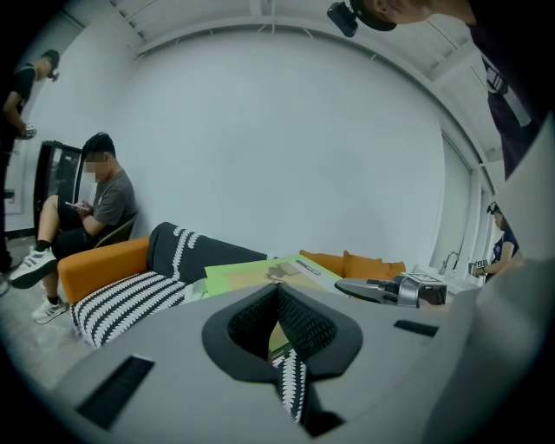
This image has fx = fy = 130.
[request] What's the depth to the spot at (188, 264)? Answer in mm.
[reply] 675 millimeters
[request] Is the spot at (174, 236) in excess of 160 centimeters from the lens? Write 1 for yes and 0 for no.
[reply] 0
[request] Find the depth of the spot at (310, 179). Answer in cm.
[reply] 77.0 centimeters
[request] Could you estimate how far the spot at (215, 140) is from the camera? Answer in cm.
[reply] 74.4 centimeters
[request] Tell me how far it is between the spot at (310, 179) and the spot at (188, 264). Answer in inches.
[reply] 35.7 inches
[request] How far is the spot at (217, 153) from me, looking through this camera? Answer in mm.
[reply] 751 millimeters
